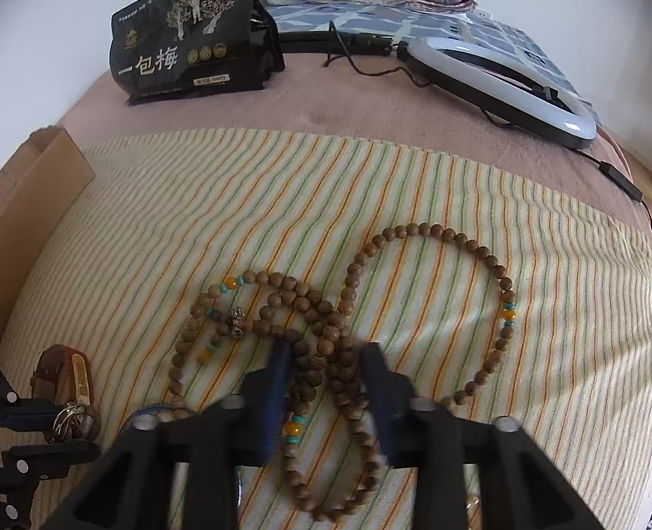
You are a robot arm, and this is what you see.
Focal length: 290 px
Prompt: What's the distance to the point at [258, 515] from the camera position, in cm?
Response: About 8.3cm.

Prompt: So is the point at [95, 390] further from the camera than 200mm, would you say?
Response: No.

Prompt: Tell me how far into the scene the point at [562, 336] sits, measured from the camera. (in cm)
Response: It's about 11.0cm away.

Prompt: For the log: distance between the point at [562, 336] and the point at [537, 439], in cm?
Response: I'd say 5.5cm.

